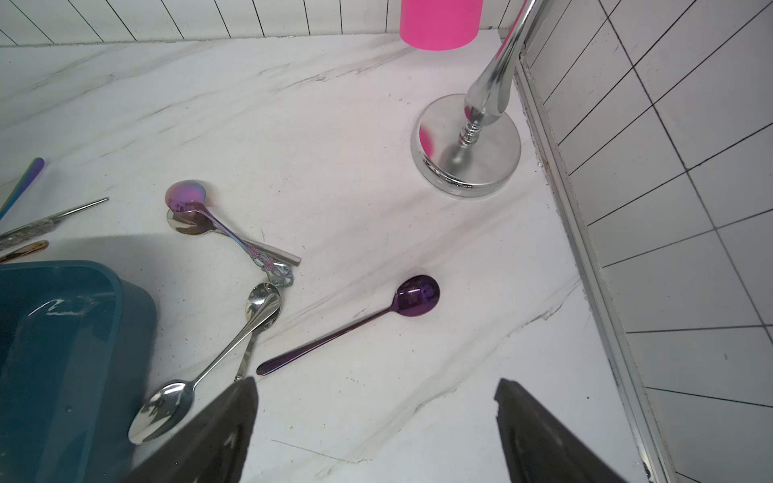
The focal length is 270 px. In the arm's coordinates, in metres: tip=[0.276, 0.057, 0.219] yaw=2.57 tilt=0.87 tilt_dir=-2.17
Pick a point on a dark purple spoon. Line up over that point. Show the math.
Dark purple spoon: pixel (417, 296)
Spot straight below the gripper: (369, 375)
Offset right in the picture ≈ 0.050 m
Offset up in the picture ≈ 0.074 m
Picture right, in the arm's axes = (cos(yaw), sin(yaw)) = (cos(2.57), sin(2.57)) = (-0.841, 0.541)
Picture up, in the arm's axes = (-sin(yaw), cos(yaw)) = (-0.541, -0.841)
Move = offset right · picture right + offset up · picture up = 0.050 · (-0.841, 0.541) + 0.074 · (-0.541, -0.841) = (-0.082, -0.035) m
Goal = tip + move = (0.276, 0.057) + (-0.082, -0.035) = (0.194, 0.022) m
Distance to move = √((-0.082)² + (-0.035)²) = 0.089 m
Already lined up (within 0.02 m)? 0.089 ≥ 0.02, so no
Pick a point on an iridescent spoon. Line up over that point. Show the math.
Iridescent spoon: pixel (186, 193)
Spot straight below the gripper: (369, 375)
Offset right in the picture ≈ -0.229 m
Offset up in the picture ≈ 0.187 m
Picture right, in the arm's axes = (cos(yaw), sin(yaw)) = (cos(2.57), sin(2.57)) = (-0.841, 0.541)
Picture up, in the arm's axes = (-sin(yaw), cos(yaw)) = (-0.541, -0.841)
Move = offset right · picture right + offset up · picture up = -0.229 · (-0.841, 0.541) + 0.187 · (-0.541, -0.841) = (0.091, -0.281) m
Goal = tip + move = (0.276, 0.057) + (0.091, -0.281) = (0.367, -0.224) m
Distance to move = √(0.091² + (-0.281)²) = 0.295 m
Already lined up (within 0.02 m)? 0.295 ≥ 0.02, so no
